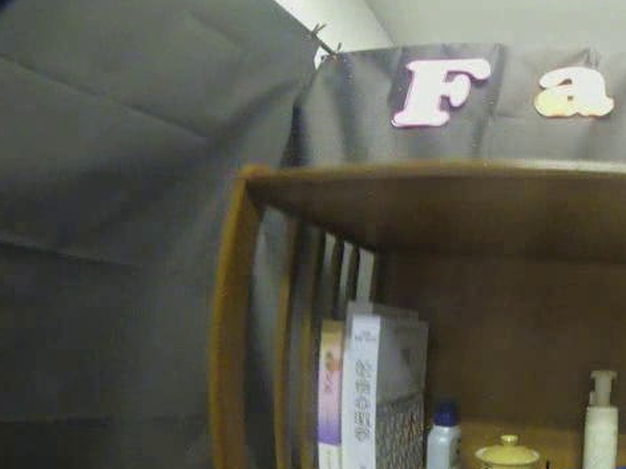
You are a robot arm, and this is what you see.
distance camera the small white bottle at <444, 448>
Use centimeters.
=> 42.9
distance camera the countertop stand boxes at <378, 403>
Use centimeters.
=> 42.0
distance camera point <500, 4>
Use centimeters.
=> 205.3
distance camera the pump bottle at <600, 432>
Use centimeters.
=> 37.9
distance camera point <354, 360>
Use centimeters.
=> 43.9
distance camera point <158, 320>
Use centimeters.
=> 92.1
Please report the distance between the lens and point <170, 330>. Use centimeters.
=> 93.3
What's the range from the camera to the yellow-green lidded cup at <507, 467>, in centimeters?
=> 39.4
